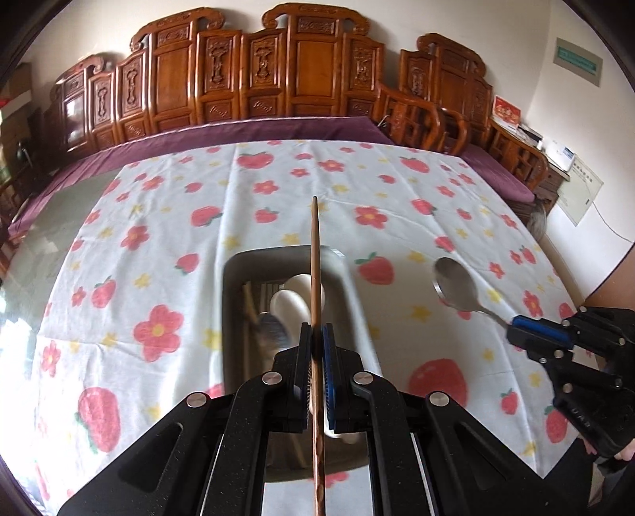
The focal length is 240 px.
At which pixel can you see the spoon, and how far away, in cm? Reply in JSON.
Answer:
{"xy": [455, 284], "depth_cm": 16.2}

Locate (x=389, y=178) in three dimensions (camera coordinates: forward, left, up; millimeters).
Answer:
(466, -151, 190)

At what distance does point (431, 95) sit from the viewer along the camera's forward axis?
99.0 cm

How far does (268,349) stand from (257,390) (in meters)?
0.167

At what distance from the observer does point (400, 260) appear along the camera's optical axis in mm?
325

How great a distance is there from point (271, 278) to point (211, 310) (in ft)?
0.255

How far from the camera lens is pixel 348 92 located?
0.965m

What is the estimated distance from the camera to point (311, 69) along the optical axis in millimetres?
871

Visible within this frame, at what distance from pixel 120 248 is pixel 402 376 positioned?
0.431 metres

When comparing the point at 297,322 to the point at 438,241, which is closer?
the point at 297,322

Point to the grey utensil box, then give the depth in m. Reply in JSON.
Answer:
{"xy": [232, 301], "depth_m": 0.236}

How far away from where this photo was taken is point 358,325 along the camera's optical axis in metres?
0.210

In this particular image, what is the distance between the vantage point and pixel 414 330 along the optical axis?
26.0 centimetres

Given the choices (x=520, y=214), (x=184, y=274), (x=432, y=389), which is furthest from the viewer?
(x=520, y=214)

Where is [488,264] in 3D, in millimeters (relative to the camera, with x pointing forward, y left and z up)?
(341, -292, 10)

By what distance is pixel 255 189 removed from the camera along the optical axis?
1.307 ft

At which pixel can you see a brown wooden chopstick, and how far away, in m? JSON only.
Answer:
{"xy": [315, 270], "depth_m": 0.144}

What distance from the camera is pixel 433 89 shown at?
3.169 feet

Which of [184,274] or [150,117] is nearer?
[184,274]

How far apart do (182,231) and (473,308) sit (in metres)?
0.373
